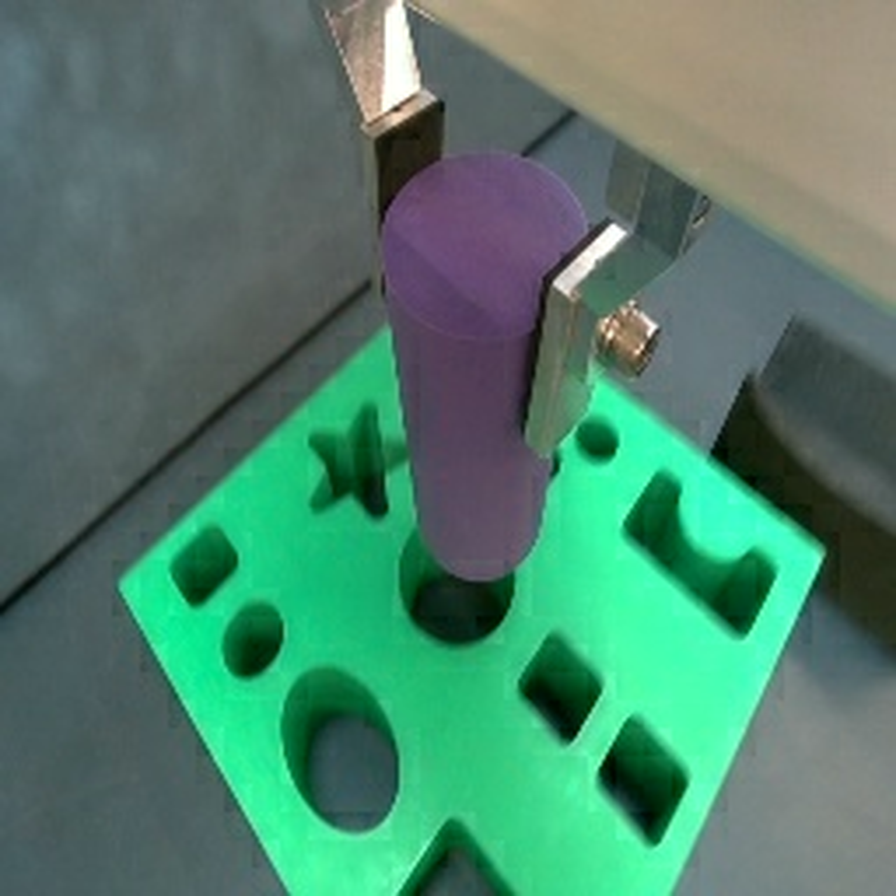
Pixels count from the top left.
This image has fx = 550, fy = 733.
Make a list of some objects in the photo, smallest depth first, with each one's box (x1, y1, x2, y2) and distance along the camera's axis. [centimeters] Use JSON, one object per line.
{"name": "green shape sorting board", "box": [122, 332, 822, 896], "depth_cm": 25.1}
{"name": "dark gray plastic part", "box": [714, 318, 896, 648], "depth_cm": 32.9}

